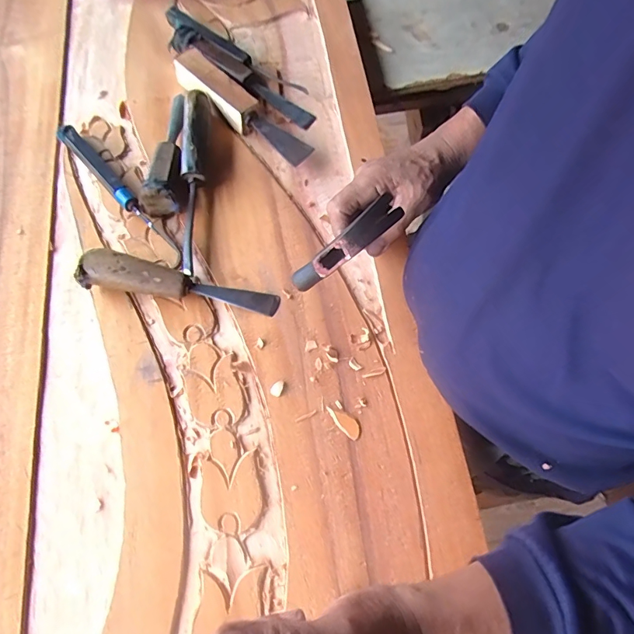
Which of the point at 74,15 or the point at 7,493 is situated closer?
the point at 7,493

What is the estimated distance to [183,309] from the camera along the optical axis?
0.468 metres

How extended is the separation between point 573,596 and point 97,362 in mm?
442

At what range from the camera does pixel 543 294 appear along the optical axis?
27.6 cm

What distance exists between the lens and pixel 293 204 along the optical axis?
0.521 metres

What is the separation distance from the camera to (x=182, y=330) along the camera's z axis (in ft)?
1.508

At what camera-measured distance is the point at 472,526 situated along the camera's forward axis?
1.257ft

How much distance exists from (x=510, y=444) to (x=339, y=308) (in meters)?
0.210

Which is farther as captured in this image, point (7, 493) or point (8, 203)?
point (8, 203)

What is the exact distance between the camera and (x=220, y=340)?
45.7 centimetres

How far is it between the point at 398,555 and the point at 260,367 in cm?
21.6

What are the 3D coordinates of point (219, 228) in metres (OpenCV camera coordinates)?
(-0.114, -0.101, 0.506)

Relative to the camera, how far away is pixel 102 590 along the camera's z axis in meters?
0.367

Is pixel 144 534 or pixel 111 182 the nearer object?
pixel 144 534

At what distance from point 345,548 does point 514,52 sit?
0.480 meters

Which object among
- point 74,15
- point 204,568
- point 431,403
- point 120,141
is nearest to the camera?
point 204,568

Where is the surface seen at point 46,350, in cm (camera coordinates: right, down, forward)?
(-28.8, 3.6, 45.2)

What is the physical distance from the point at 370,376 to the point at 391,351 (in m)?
0.035

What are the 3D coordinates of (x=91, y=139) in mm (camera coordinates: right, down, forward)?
(-288, -225, 557)

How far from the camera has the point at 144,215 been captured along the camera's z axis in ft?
1.665

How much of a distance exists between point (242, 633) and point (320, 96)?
1.931 ft

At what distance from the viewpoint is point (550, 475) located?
0.387m

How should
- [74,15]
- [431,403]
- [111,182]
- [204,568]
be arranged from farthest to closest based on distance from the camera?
[74,15] > [111,182] > [431,403] > [204,568]
